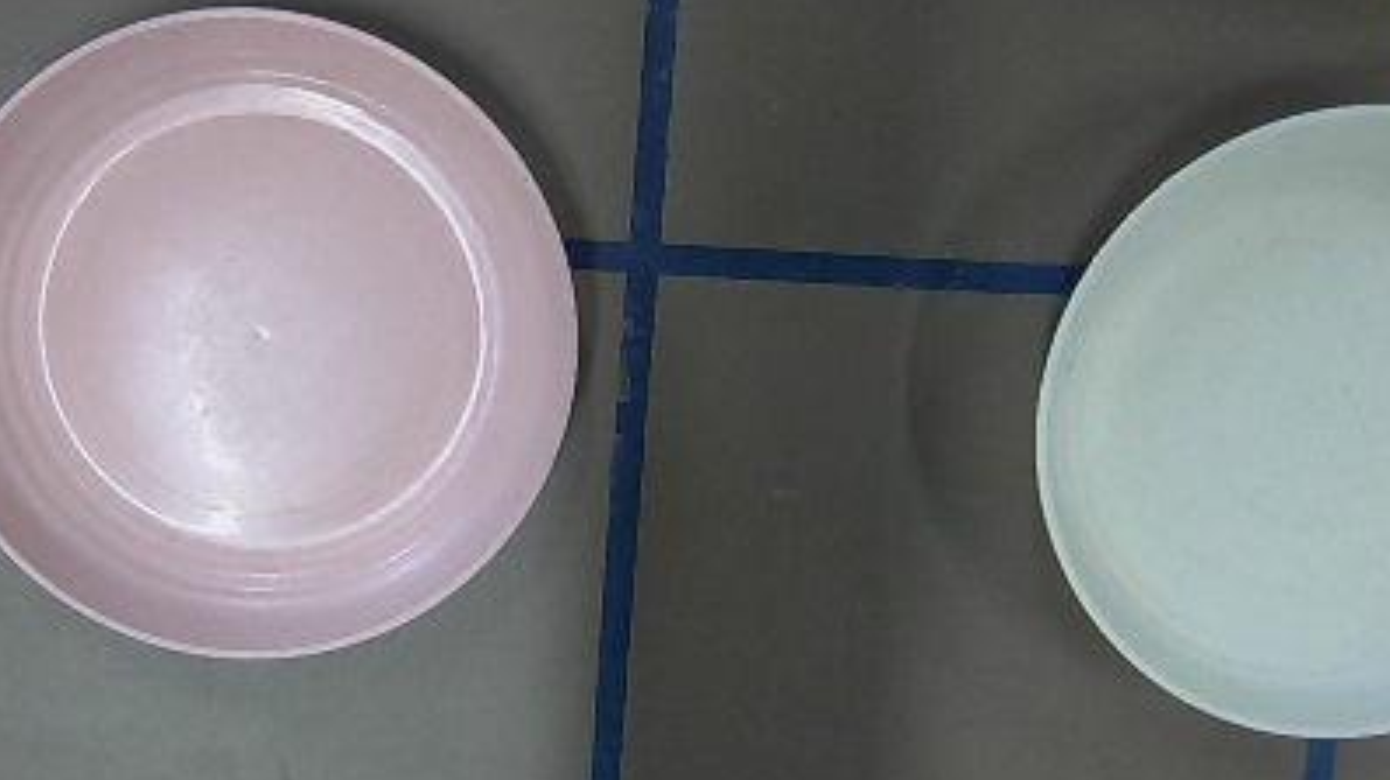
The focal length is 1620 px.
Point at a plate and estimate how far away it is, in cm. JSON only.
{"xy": [1346, 386], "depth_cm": 52.4}
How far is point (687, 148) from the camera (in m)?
0.52
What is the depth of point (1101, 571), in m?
0.52
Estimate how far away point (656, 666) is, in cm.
54.0
